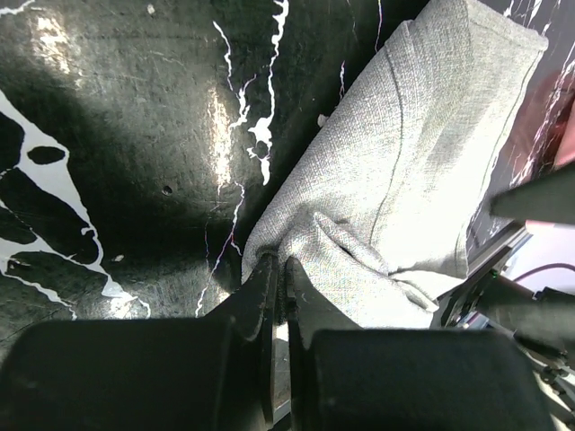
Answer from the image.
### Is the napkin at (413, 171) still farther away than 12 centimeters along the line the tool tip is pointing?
no

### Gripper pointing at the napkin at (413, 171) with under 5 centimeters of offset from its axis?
no

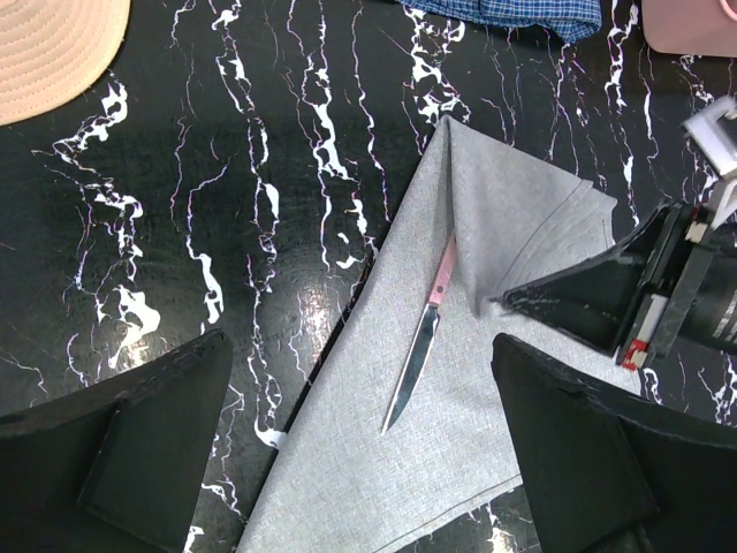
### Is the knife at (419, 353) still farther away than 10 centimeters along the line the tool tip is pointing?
yes

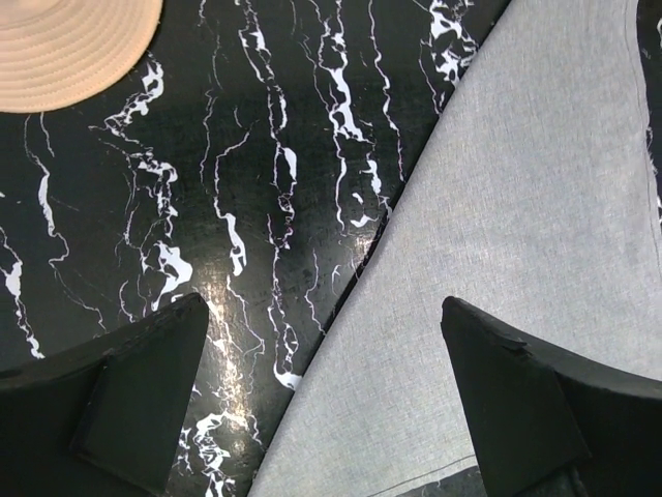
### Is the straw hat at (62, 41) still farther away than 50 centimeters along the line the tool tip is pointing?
no

